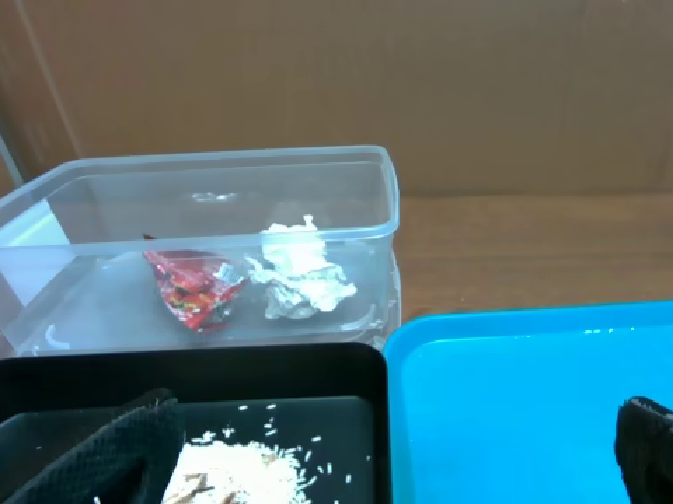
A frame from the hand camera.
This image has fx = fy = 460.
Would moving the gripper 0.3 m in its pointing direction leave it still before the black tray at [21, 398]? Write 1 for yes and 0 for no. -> 0
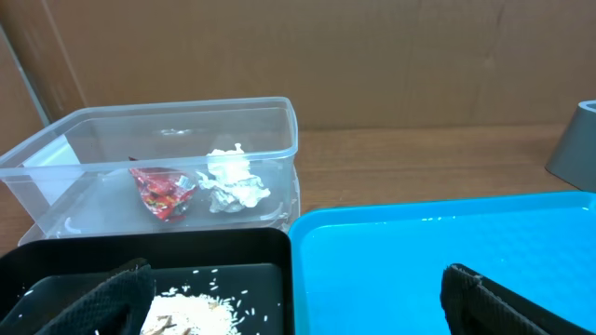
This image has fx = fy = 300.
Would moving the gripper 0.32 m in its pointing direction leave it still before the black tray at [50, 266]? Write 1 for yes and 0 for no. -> 0
